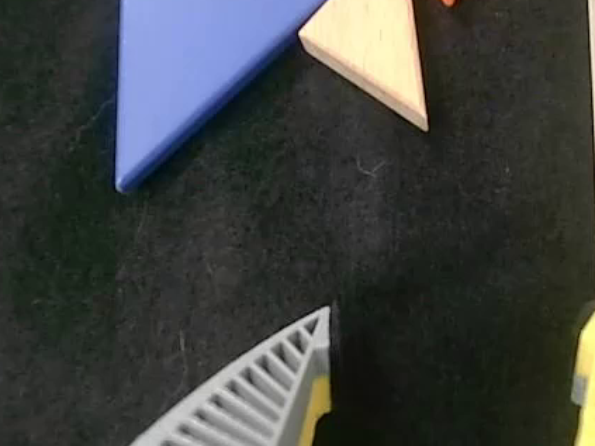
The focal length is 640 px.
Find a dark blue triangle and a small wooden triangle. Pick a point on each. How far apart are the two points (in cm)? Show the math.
Dark blue triangle: pixel (196, 44), depth ≈ 13.3 cm
Small wooden triangle: pixel (379, 37), depth ≈ 13.7 cm
Offset in the image plane ≈ 3.8 cm
Depth offset = 13.7 − 13.3 = 0.4 cm
Total distance = √(offset in the image plane² + depth offset²) = √(3.8² + 0.4²) = 3.8 cm
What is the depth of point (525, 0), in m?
0.14
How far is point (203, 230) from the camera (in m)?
0.14
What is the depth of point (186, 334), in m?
0.13
